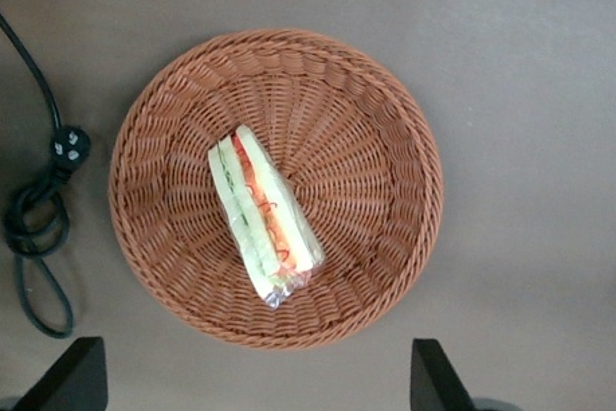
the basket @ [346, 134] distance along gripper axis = 33 cm
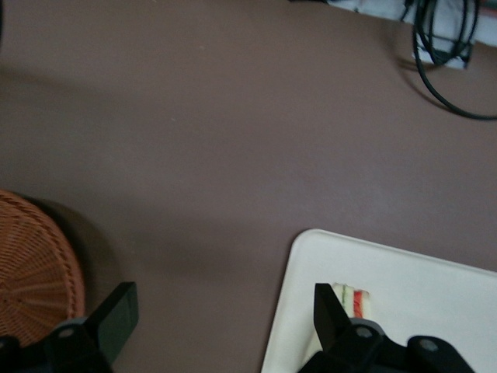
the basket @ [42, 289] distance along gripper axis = 23 cm
